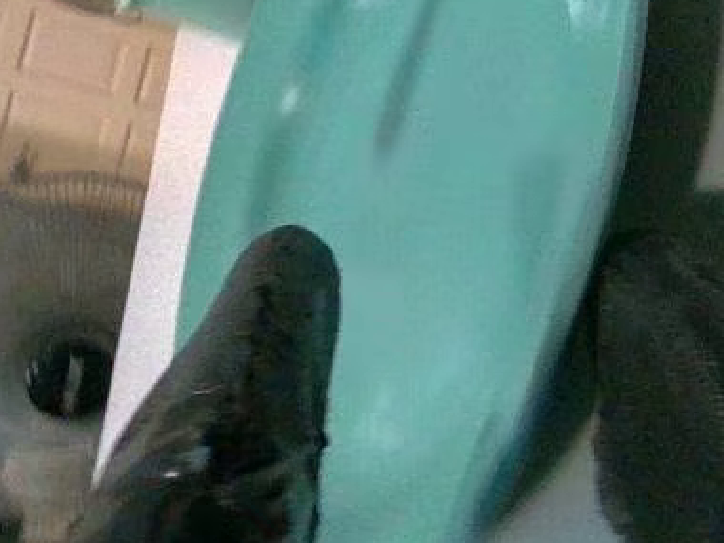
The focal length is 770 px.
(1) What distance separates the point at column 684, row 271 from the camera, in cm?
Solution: 9 cm
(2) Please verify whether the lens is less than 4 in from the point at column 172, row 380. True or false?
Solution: true
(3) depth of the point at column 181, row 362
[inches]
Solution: 3 in
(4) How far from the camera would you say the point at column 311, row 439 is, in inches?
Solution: 3 in
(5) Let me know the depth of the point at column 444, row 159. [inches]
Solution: 7 in
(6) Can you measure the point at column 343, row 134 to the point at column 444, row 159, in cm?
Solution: 6 cm
